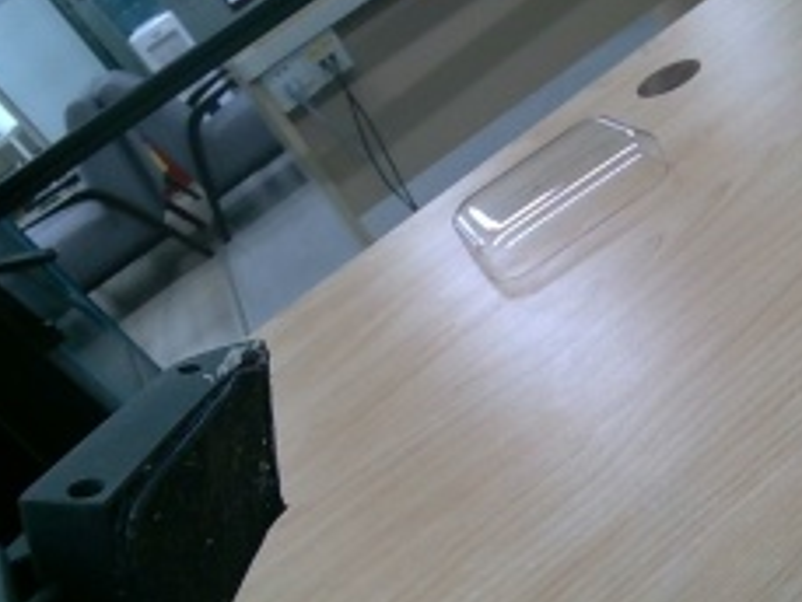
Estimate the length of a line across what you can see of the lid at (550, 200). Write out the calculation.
Physical size ≈ 13.5 cm
Endpoints: (473, 254), (650, 133)
Size in pixels = √((650 − 473)² + (254 − 133)²) = 214 px
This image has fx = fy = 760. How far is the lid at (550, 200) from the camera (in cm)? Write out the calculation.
Distance = focal length × physical size ÷ size in pixels = 760 × 13.5 ÷ 214 = 47.9 cm
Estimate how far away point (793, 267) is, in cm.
35.0
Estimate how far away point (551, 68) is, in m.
1.755
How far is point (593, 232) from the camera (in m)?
0.467
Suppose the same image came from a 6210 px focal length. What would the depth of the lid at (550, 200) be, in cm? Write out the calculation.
Distance = focal length × physical size ÷ size in pixels = 6210 × 13.5 ÷ 214 = 391.8 cm
